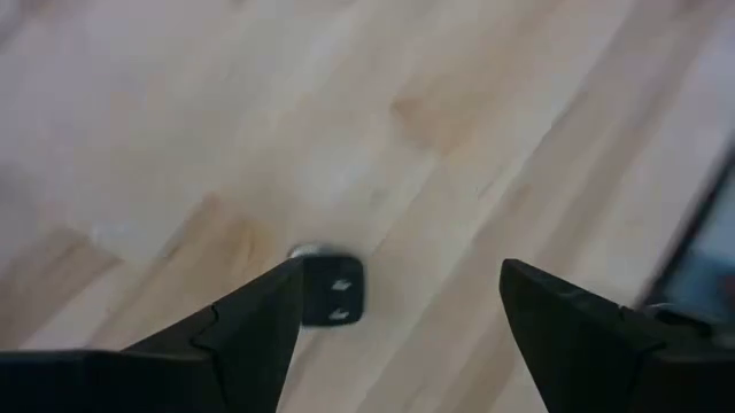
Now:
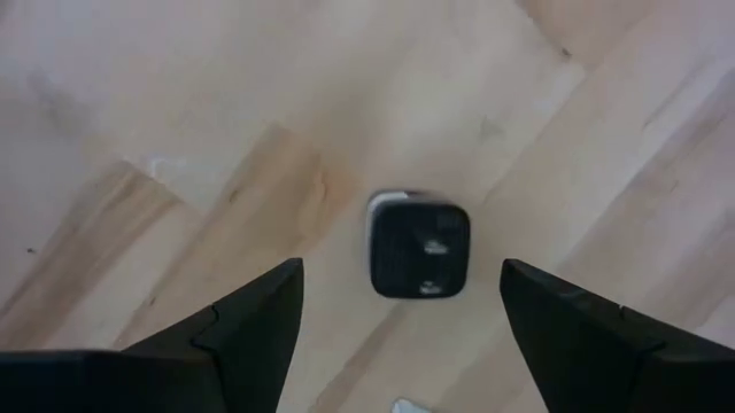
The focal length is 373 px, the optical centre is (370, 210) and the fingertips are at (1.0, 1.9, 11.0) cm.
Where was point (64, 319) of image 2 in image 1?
out of view
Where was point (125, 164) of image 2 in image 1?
[69, 231]
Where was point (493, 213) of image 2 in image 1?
[381, 261]
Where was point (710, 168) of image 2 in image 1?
[524, 225]
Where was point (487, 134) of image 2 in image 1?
[375, 201]
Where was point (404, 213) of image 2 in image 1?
[317, 261]
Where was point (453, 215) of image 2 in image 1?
[352, 262]
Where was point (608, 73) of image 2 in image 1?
[454, 159]
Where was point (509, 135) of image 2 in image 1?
[390, 202]
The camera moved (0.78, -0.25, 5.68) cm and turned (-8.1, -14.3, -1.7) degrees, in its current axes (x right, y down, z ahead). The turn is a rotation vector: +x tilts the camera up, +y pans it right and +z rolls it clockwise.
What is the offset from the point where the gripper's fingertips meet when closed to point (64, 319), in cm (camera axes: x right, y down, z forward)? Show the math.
In image 1: out of view, so can't triangulate
Depth by eye: about 18.6 cm
Right of the camera: about -15.5 cm
Down from the camera: about 5.5 cm
From the fingertips = (right, down, depth) - fingertips = (-15.5, 5.5, 18.6) - (1.0, 1.9, 11.0) = (-16.5, 3.6, 7.6) cm
Between the fingers? no
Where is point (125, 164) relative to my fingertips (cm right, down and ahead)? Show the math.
In image 1: (69, 231)
Lens distortion: small
With the camera's turn undone = (69, 231) rotated by (8.1, 14.3, 1.7) degrees = (199, 172)
Parallax in x = 199 - 125 = 74 px
Pixels from centre = 199 - 370 = -171 px
Depth = (focal length * move right - pixels from centre * move ahead) / parallax = (373 * 0.78 - (-171) * 5.68) / 74 = (290.94 - (-971.28)) / 74 = 1262.22 / 74 = 17.1 cm
Right of the camera = (x - centre x) * depth / focal length = (125 - 370) * 17.1 / 373 = -11.2 cm
Down from the camera = (y - centre y) * depth / focal length = (164 - 210) * 17.1 / 373 = -2.1 cm
From the fingertips = (right, down, depth) - fingertips = (-11.2, -2.1, 17.1) - (1.0, 1.9, 11.0) = (-12.2, -4.0, 6.1) cm
Between the fingers? no
